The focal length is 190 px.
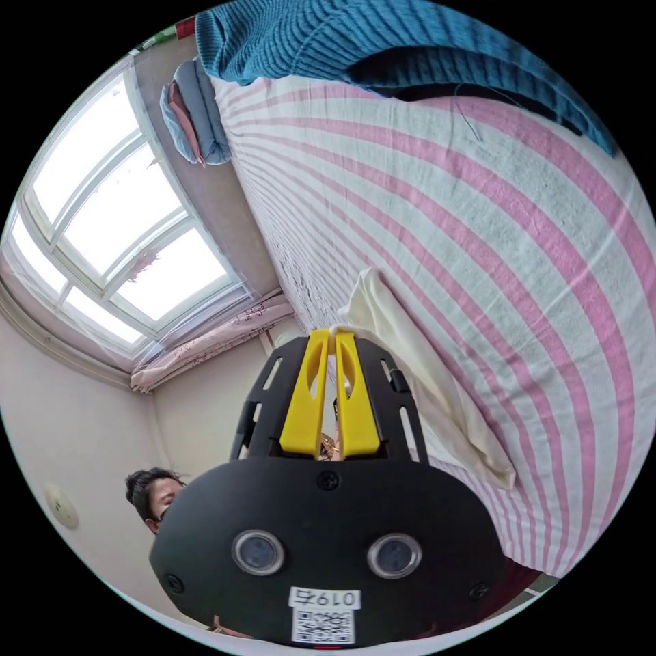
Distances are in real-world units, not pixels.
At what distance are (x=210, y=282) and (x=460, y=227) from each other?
214.2cm

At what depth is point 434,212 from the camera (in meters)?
0.092

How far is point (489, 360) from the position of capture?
0.349 feet

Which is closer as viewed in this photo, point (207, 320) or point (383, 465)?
point (383, 465)

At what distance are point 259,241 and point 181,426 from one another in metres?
2.263

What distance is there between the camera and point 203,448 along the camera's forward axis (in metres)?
1.690

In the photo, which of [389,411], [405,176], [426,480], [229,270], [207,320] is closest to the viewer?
[426,480]

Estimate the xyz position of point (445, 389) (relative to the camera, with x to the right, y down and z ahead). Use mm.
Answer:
(106, 52, 154)

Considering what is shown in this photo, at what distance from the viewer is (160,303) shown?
1.524m

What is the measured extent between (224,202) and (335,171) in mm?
1331

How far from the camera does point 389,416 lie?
6.7 centimetres

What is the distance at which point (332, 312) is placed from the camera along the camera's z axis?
515 millimetres

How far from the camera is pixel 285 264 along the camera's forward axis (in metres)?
0.859

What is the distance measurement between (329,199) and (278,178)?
0.206m

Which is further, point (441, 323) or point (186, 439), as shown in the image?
point (186, 439)

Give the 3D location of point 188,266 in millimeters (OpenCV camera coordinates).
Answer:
(-1318, -611, 1421)

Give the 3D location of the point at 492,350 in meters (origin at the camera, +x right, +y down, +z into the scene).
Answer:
(0.107, 0.012, 0.100)

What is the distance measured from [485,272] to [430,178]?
2.40 inches

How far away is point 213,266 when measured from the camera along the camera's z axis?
157.6 cm

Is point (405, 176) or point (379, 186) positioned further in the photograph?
point (379, 186)

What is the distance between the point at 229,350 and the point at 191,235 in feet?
4.404

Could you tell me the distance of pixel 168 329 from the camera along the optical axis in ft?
5.573

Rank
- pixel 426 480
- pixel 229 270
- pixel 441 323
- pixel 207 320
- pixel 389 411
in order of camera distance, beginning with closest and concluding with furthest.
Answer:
pixel 426 480 → pixel 389 411 → pixel 441 323 → pixel 229 270 → pixel 207 320
